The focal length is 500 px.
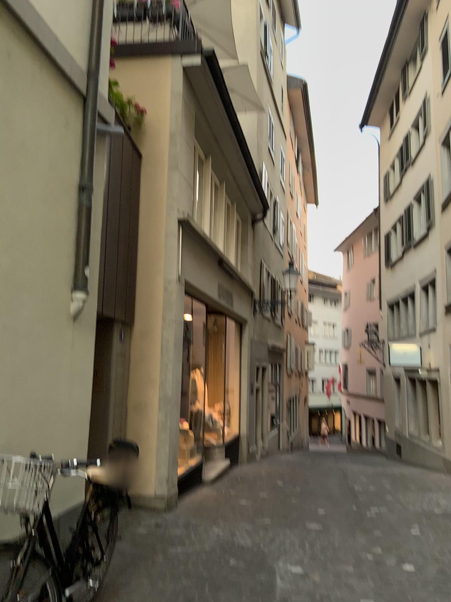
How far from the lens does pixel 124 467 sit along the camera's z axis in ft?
12.9

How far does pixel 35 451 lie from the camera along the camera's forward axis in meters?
3.26

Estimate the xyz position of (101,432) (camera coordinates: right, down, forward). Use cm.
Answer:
(-107, 113, 428)

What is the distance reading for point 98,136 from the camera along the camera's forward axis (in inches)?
161

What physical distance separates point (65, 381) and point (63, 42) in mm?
2502

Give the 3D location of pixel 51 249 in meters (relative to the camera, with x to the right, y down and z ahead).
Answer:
(-1.23, -0.35, 3.54)

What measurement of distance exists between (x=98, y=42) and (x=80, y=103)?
1.84ft

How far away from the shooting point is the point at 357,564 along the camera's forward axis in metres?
4.51

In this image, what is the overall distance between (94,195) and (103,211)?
17 cm

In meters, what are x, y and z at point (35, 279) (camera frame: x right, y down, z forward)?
(-1.26, -0.13, 3.31)

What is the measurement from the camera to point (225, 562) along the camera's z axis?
14.5ft

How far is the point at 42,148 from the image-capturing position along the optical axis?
341cm

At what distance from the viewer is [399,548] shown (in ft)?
15.9

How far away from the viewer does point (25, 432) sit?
3.17 meters

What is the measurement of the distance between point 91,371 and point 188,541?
1.97m

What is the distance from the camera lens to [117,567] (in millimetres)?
4168
